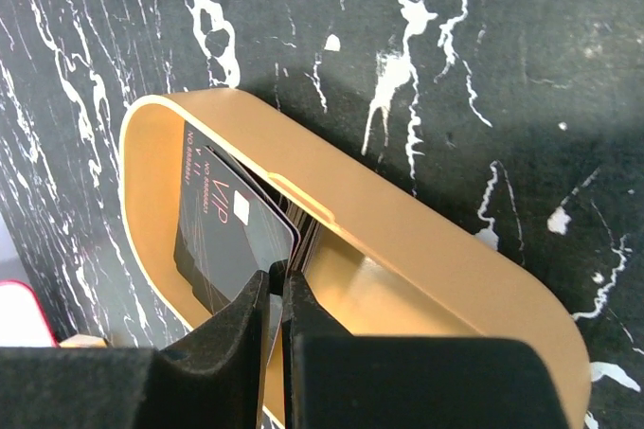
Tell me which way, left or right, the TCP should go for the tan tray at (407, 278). right
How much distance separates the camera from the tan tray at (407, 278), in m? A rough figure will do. 0.10
